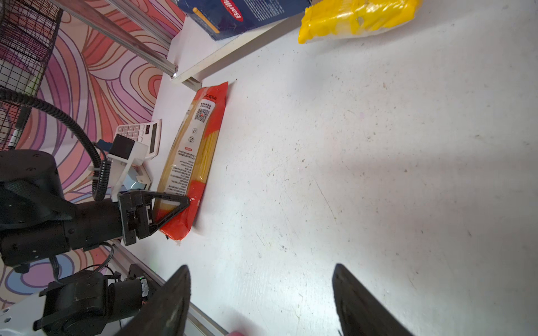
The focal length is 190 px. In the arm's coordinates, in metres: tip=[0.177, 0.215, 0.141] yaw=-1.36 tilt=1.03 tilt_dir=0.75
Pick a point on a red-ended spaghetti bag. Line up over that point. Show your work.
Red-ended spaghetti bag: pixel (201, 139)
Spot straight below the gripper: (340, 258)
Offset right in the image ≈ -0.217 m
Offset up in the image ≈ 0.187 m
Image right, in the arm's axes = (cos(yaw), sin(yaw)) = (cos(-1.36), sin(-1.36)) = (0.209, -0.978)
Image up, in the arm's axes = (-sin(yaw), cos(yaw)) = (0.978, 0.209)
Move = offset right × image right + offset up × image up = -0.217 × (0.209, -0.978) + 0.187 × (0.978, 0.209) = (0.138, 0.251) m
New position = tip + move = (0.177, 0.215) + (0.138, 0.251) = (0.315, 0.466) m
Distance to move = √(0.138² + 0.251²) = 0.286 m
Lined up before the move (within 0.02 m)? 0.286 ≥ 0.02, so no
